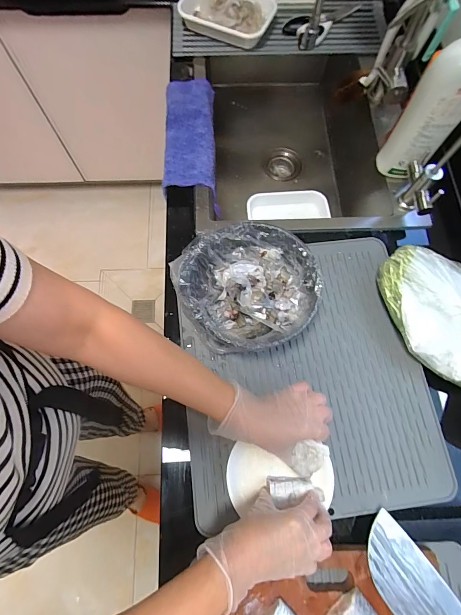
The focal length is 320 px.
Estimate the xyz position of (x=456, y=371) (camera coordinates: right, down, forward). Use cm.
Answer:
(34.0, 9.7, 48.4)

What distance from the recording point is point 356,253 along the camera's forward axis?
59.3cm

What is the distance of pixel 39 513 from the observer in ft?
1.244

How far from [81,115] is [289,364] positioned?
3.936ft

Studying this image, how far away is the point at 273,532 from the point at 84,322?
31.4 cm

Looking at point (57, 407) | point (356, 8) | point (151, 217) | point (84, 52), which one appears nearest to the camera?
point (57, 407)

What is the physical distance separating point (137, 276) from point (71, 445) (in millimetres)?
1051

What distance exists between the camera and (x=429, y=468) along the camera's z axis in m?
0.491

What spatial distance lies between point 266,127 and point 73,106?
2.278 ft

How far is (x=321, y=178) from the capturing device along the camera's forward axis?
947 mm

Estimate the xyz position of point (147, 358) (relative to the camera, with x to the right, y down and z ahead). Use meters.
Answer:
(-0.090, 0.056, 0.350)

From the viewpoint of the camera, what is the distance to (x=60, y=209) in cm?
155.4

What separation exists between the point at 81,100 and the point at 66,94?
0.161ft

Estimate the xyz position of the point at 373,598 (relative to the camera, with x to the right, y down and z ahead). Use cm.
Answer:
(18.5, 37.7, 41.6)

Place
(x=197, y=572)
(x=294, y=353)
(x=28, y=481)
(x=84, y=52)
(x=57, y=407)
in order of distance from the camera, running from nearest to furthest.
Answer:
(x=197, y=572) < (x=28, y=481) < (x=57, y=407) < (x=294, y=353) < (x=84, y=52)

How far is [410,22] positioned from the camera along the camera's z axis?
0.574 meters

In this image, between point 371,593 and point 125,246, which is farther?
point 125,246

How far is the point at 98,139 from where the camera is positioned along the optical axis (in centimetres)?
128.2

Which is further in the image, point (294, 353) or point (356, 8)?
point (356, 8)

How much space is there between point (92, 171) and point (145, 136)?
0.284m

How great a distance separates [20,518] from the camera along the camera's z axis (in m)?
0.361

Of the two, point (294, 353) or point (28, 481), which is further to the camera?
point (294, 353)

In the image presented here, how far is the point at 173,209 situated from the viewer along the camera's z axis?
69.54 inches
